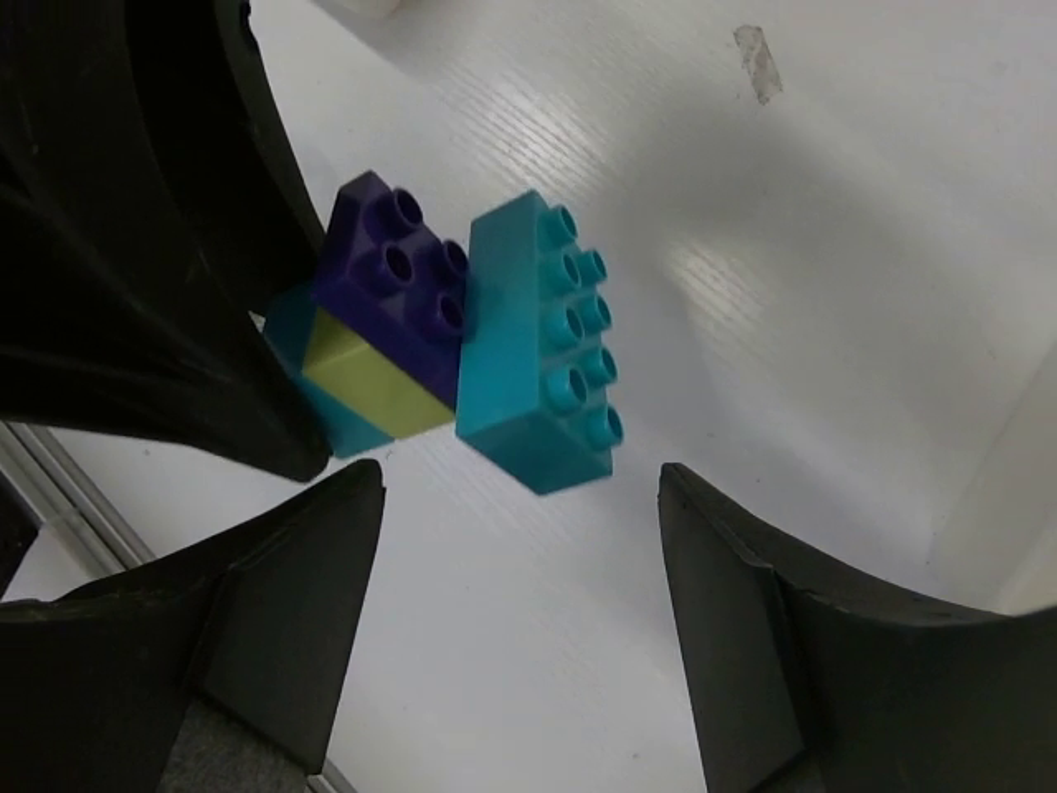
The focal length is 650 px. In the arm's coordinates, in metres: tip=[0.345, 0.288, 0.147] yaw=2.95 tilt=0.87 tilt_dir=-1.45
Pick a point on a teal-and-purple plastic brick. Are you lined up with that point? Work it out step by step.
Teal-and-purple plastic brick: at (537, 370)
Spot straight below the gripper: (636, 420)
Gap right in the picture ≈ 0.012 m (measured parallel to the ground, though from here the point appears left of the landing spot)
Gap up in the picture ≈ 0.025 m
Picture right, in the arm's axes = (cos(yaw), sin(yaw)) = (cos(2.95), sin(2.95)) = (-0.982, 0.190)
Picture up, in the arm's axes = (-sin(yaw), cos(yaw)) = (-0.190, -0.982)
Move = gap right × picture right + gap up × picture up = 0.012 × (-0.982, 0.190) + 0.025 × (-0.190, -0.982) = (-0.017, -0.022) m
New position = tip + move = (0.345, 0.288) + (-0.017, -0.022) = (0.328, 0.266) m
Distance to move = √((-0.017)² + (-0.022)²) = 0.028 m
Lined up (within 0.02 m)? 0.028 ≥ 0.02, so no
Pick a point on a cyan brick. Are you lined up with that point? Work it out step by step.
Cyan brick: at (291, 314)
Spot straight below the gripper: (636, 420)
Gap right in the picture ≈ -0.048 m
Gap up in the picture ≈ 0.037 m
Picture right, in the arm's axes = (cos(yaw), sin(yaw)) = (cos(2.95), sin(2.95)) = (-0.982, 0.190)
Picture up, in the arm's axes = (-sin(yaw), cos(yaw)) = (-0.190, -0.982)
Move = gap right × picture right + gap up × picture up = -0.048 × (-0.982, 0.190) + 0.037 × (-0.190, -0.982) = (0.040, -0.045) m
New position = tip + move = (0.345, 0.288) + (0.040, -0.045) = (0.385, 0.243) m
Distance to move = √(0.040² + (-0.045)²) = 0.060 m
Lined up (within 0.02 m)? 0.060 ≥ 0.02, so no
